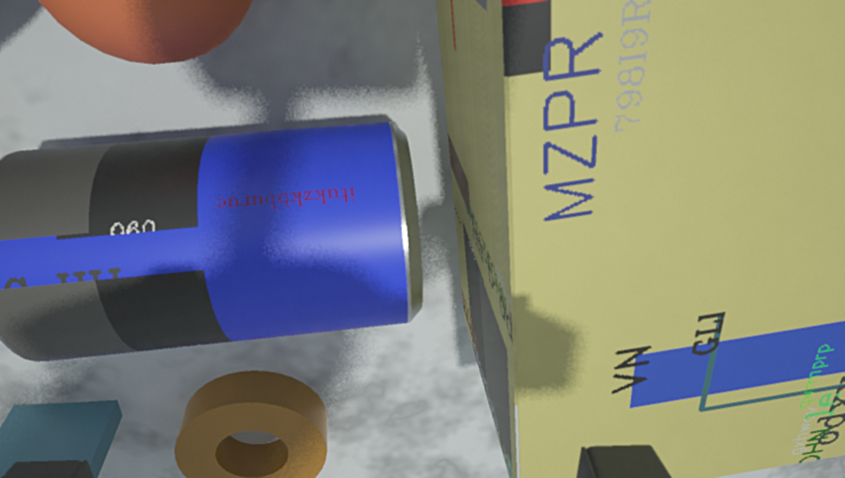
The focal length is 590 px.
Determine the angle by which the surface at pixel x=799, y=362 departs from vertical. 90 degrees
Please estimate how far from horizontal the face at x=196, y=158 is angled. 75 degrees
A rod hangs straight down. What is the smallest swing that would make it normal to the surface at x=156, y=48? 49 degrees
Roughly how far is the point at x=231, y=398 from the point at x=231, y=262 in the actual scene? 0.114m
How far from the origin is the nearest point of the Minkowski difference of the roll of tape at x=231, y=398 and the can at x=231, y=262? 0.057m
